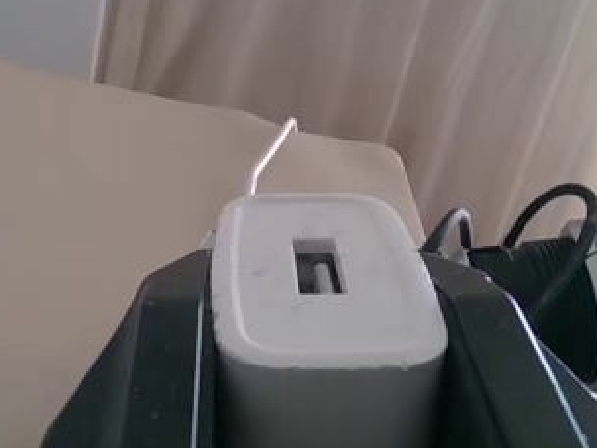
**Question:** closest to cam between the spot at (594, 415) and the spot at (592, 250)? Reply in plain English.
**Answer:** The spot at (594, 415) is in front.

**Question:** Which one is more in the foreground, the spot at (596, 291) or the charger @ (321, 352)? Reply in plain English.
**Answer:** Pretty sure it's the charger @ (321, 352).

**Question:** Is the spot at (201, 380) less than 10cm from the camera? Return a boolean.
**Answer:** true

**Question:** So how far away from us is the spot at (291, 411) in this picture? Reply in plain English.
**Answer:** I'd say 7.0cm.

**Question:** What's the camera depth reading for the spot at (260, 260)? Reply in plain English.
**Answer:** About 8.2cm from the camera.

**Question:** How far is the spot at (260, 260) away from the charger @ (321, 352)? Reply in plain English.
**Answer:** 1.6cm or so.

